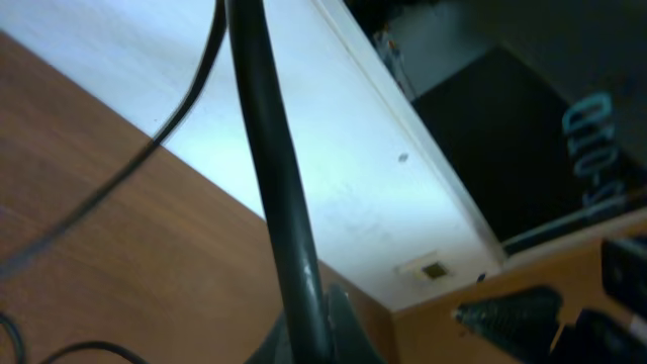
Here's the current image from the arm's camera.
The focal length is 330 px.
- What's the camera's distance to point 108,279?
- Around 41.4 cm
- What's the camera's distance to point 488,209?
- Around 86.1 cm
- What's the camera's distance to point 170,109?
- Around 54.4 cm
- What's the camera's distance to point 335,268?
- Around 89.6 cm
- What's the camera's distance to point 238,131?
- Around 57.9 cm
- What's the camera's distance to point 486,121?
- Around 68.3 cm
